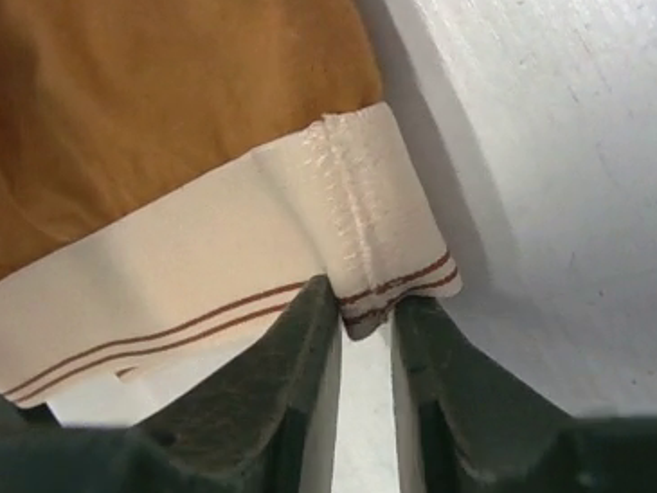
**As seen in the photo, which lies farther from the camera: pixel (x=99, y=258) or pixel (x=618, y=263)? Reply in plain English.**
The more distant is pixel (x=99, y=258).

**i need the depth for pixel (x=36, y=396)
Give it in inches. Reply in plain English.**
8.7 in.

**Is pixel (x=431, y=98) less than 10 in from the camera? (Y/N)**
Y

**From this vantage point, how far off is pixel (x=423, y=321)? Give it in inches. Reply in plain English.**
4.6 in, roughly.

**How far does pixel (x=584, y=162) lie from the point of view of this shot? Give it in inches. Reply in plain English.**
The depth is 4.7 in.

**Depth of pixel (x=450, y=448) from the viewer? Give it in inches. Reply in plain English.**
Roughly 2.8 in.

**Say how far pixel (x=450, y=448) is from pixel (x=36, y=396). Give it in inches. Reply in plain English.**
approx 7.0 in

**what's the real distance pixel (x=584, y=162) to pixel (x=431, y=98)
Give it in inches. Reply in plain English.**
Somewhere around 1.1 in.

